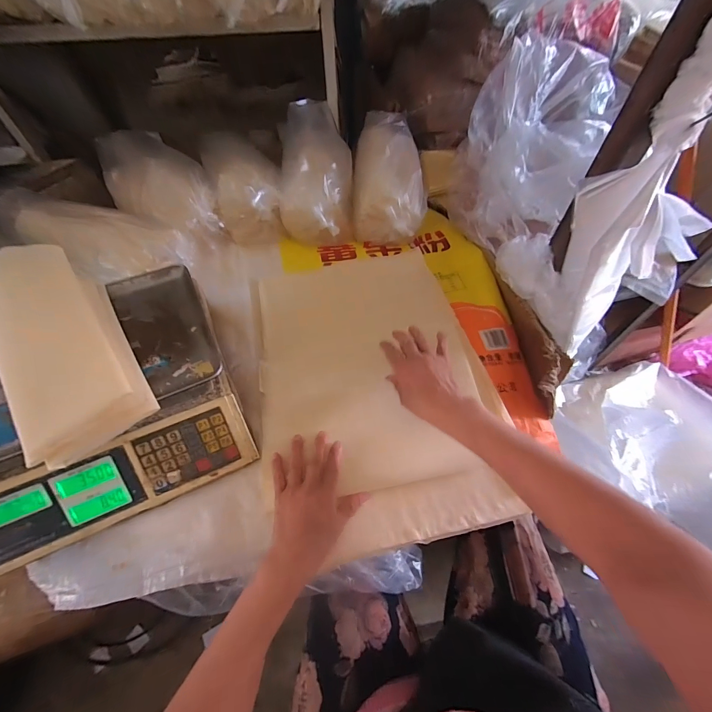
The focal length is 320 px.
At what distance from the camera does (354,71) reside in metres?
1.02

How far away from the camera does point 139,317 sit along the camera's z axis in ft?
1.53

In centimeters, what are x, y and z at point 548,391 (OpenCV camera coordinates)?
(27.3, 5.0, 45.6)

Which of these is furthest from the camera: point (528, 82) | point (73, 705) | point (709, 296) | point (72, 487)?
point (709, 296)

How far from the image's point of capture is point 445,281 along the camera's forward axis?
2.105ft

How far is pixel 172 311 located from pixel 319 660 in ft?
1.67

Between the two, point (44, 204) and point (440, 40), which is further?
point (440, 40)

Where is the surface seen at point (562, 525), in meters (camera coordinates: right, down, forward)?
(0.185, 0.152, 0.288)

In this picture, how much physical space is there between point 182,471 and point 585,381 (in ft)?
3.40

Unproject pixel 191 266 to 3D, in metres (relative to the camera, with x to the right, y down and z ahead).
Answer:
(-0.291, -0.158, 0.570)

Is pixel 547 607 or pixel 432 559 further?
pixel 432 559

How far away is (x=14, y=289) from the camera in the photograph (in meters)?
0.36

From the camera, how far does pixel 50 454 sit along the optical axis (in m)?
0.33

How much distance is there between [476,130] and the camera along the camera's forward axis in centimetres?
78.7

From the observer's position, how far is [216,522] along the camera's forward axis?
397 mm

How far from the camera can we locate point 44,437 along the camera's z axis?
32.3 cm

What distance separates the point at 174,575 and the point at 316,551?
0.18 metres

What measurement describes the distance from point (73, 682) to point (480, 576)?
35.71 inches

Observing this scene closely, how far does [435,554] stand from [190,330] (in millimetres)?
761

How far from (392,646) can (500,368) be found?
41.8 cm

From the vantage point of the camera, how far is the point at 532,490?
0.30 metres

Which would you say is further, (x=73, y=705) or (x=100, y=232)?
(x=73, y=705)

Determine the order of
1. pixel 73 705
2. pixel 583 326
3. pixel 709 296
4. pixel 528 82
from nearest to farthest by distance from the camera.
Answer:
pixel 583 326
pixel 528 82
pixel 73 705
pixel 709 296
